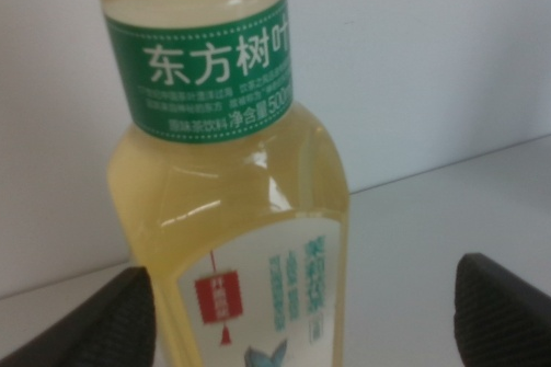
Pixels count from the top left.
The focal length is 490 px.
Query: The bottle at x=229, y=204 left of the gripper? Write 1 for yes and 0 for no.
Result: 1
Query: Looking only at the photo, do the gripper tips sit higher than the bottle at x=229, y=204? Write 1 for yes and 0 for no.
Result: 0
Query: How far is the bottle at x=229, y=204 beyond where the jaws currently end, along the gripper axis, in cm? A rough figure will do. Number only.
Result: 13
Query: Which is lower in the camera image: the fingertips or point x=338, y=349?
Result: point x=338, y=349
